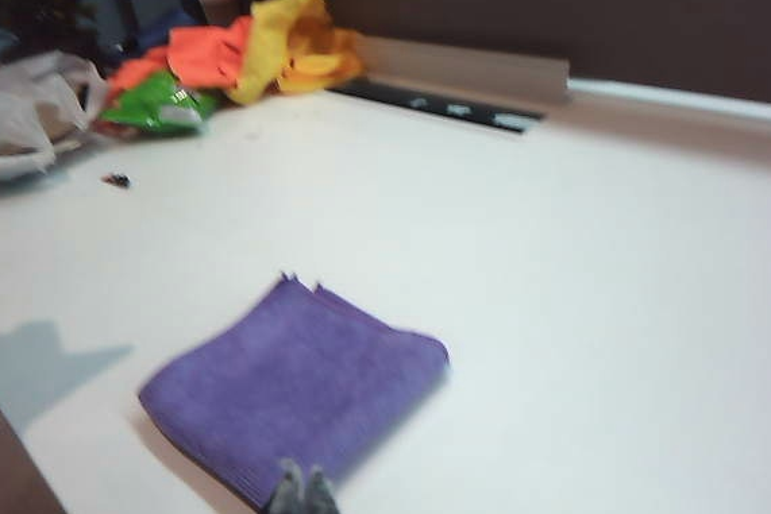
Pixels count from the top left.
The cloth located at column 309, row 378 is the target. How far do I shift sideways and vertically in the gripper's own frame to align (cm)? 3.2 cm left, 21.2 cm down.
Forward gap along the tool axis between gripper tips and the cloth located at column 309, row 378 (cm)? 23.7 cm forward.
